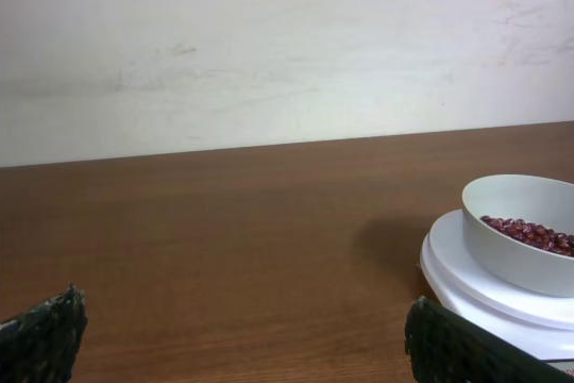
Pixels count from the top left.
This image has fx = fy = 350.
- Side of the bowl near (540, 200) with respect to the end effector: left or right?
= right
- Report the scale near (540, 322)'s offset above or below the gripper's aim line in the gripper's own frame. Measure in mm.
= down 125
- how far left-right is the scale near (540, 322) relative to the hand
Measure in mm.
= right 213
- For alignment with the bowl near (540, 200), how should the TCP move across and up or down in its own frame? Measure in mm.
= right 268, down 74
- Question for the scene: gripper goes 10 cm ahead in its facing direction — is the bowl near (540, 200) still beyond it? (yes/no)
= yes
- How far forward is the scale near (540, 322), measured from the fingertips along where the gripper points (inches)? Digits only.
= 4.5
